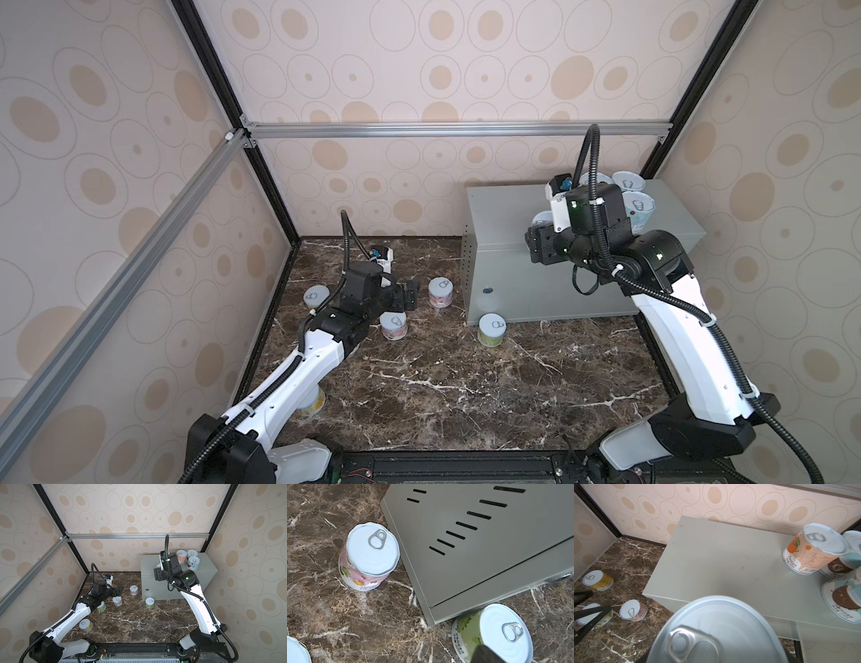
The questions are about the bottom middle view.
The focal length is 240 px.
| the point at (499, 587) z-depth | 10.7 in |
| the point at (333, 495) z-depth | 14.7 in |
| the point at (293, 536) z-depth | 12.4 in |
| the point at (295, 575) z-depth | 11.9 in |
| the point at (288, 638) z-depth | 8.8 in |
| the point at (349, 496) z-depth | 15.4 in |
